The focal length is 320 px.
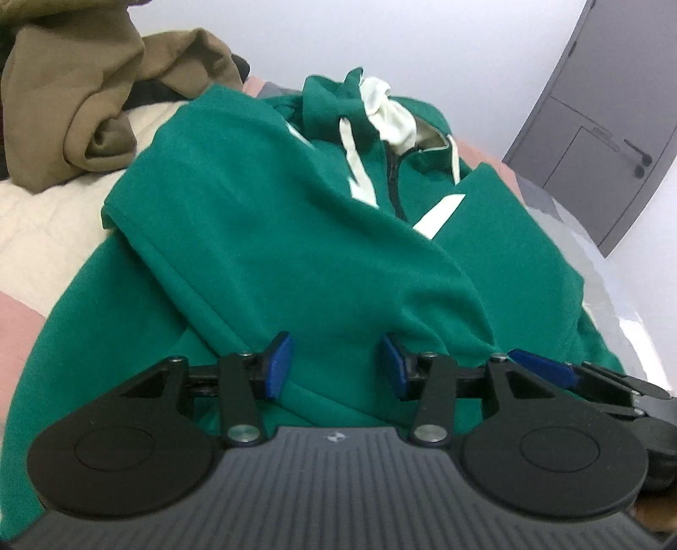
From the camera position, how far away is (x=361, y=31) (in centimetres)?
114.7

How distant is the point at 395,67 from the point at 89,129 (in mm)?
1474

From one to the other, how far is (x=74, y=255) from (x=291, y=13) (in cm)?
143.7

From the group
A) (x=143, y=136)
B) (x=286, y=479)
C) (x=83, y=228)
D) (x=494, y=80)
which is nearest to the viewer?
(x=286, y=479)

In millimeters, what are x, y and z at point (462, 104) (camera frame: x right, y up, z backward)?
(656, 897, -1440)

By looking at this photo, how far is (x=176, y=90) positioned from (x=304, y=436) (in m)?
0.506

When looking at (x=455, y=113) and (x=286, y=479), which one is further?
(x=455, y=113)

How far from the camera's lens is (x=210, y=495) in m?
0.043

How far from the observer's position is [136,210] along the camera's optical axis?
0.156 meters

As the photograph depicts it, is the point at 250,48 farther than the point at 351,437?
Yes

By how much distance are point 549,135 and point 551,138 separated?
0.087 feet

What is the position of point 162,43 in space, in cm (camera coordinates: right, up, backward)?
(-27.3, 34.9, -32.8)

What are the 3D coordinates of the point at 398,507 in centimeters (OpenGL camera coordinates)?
(1.0, -4.1, -4.2)

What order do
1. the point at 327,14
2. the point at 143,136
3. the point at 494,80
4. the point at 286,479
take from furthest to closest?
the point at 494,80 → the point at 327,14 → the point at 143,136 → the point at 286,479

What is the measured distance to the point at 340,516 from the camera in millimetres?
41

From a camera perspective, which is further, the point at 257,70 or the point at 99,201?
the point at 257,70

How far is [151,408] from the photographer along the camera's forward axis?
6.3 cm

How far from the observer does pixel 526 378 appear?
0.083 metres

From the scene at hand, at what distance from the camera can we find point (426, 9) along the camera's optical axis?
1.056 meters

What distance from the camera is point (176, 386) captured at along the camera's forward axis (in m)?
0.078

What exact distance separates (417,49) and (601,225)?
3.926 ft

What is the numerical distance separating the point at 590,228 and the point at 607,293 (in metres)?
0.948

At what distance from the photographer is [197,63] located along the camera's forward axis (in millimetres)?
378
